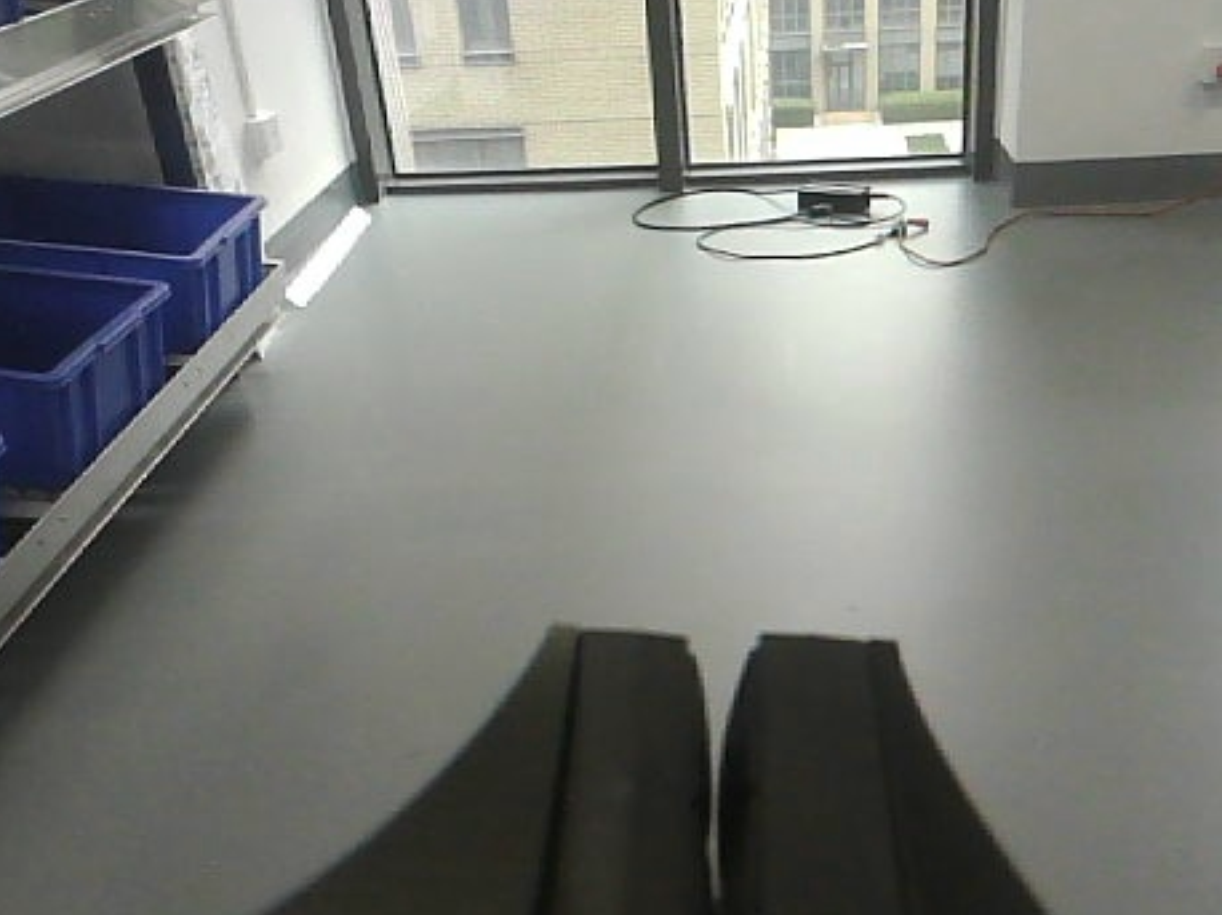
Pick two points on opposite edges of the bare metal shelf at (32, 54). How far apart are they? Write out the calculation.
Actual span: about 10.2 cm
Edges: (18, 20), (50, 97)
Span in pixels = sqrt((50 - 18)^2 + (97 - 20)^2) = 83 px
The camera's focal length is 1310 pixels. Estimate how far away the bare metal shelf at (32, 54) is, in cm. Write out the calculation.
Depth = focal length * actual span / span in pixels = 1310 * 10.2 / 83 = 161.0 cm
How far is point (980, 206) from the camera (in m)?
3.028
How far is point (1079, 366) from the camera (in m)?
2.241
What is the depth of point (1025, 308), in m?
2.486
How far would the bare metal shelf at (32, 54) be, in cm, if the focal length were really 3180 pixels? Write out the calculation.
Depth = focal length * actual span / span in pixels = 3180 * 10.2 / 83 = 390.8 cm
